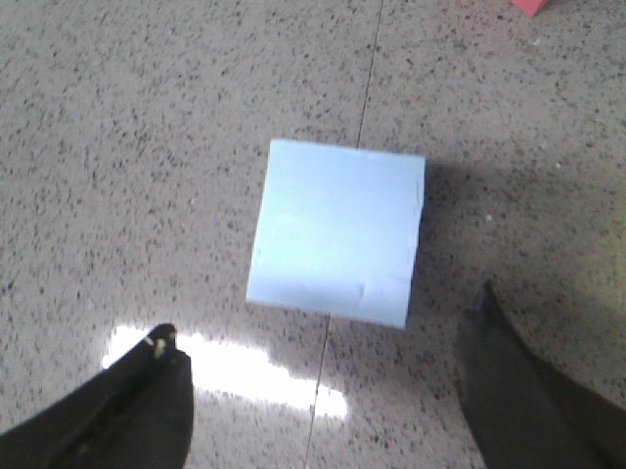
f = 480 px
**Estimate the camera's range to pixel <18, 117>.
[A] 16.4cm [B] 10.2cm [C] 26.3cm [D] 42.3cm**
C

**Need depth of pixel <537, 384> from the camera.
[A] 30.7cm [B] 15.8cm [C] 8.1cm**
C

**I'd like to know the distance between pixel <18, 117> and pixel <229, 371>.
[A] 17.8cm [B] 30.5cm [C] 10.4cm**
A

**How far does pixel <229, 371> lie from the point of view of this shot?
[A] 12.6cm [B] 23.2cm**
B

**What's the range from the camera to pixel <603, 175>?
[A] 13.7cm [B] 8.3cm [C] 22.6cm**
C

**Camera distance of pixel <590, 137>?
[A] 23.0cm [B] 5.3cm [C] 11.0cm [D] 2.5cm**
A

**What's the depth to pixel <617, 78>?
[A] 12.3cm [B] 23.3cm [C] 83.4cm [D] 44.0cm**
B

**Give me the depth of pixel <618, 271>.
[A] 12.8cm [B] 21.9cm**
B

